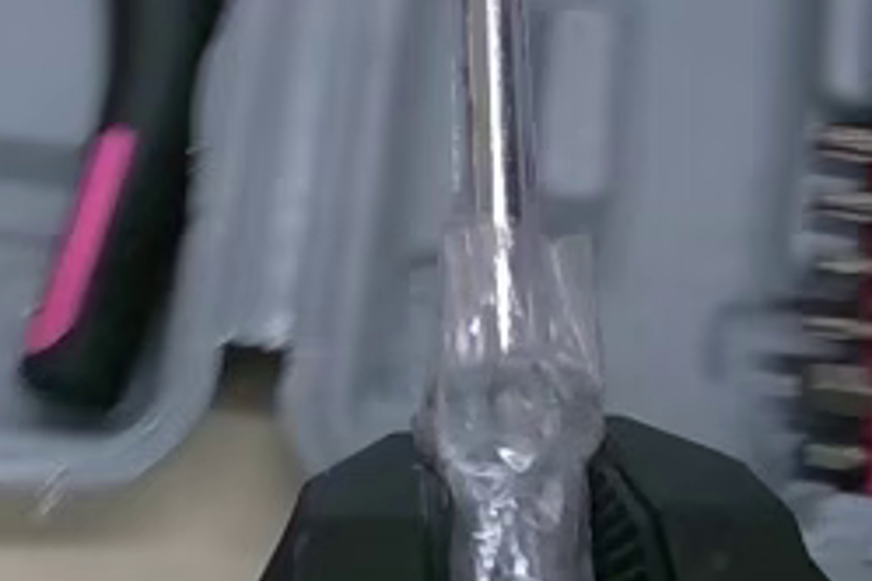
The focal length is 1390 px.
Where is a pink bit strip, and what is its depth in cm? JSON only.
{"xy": [117, 145], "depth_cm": 16.9}
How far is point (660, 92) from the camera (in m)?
0.18
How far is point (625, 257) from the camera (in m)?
0.18
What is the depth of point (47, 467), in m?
0.17
